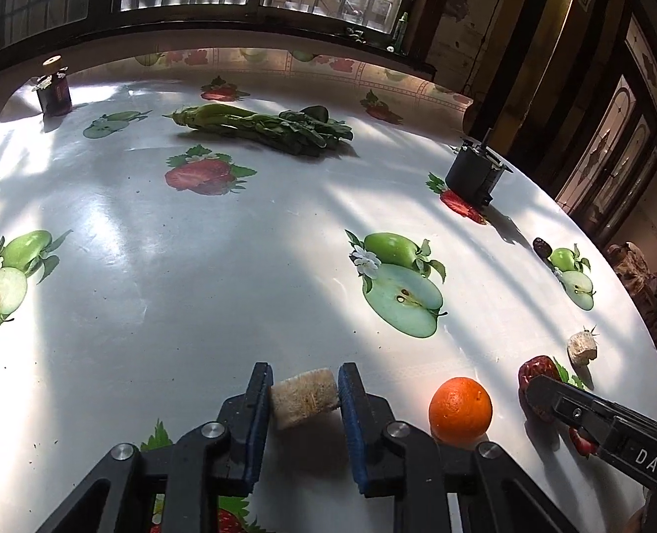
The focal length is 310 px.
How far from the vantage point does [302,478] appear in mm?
101

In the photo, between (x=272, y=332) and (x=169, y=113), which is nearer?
(x=272, y=332)

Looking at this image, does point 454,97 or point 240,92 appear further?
point 454,97

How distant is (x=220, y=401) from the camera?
0.11 m

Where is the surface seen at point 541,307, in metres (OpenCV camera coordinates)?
(0.199, 0.033, 0.231)

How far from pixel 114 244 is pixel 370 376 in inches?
6.64

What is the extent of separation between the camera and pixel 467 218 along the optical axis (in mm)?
298

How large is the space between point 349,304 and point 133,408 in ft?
0.41

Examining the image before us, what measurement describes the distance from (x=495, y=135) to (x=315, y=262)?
51.84 inches

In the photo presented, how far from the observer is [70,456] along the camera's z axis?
0.236ft

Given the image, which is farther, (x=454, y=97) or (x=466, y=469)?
(x=454, y=97)

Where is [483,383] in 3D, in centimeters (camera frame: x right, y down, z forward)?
(9.5, 6.8, 15.7)

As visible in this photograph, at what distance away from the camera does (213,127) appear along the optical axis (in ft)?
0.93

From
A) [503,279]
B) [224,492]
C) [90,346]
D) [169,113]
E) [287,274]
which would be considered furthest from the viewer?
[169,113]

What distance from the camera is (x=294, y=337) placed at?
0.15m

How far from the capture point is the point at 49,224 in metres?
0.15

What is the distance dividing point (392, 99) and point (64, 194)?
52.7 centimetres

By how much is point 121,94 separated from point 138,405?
0.49m

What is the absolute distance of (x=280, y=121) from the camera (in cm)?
28.5

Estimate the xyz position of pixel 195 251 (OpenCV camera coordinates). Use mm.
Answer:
(-78, -10, 168)

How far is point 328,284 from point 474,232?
18.6 cm

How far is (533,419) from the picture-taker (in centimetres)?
14.6

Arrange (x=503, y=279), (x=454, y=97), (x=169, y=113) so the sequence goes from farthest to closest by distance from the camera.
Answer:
(x=454, y=97) → (x=169, y=113) → (x=503, y=279)
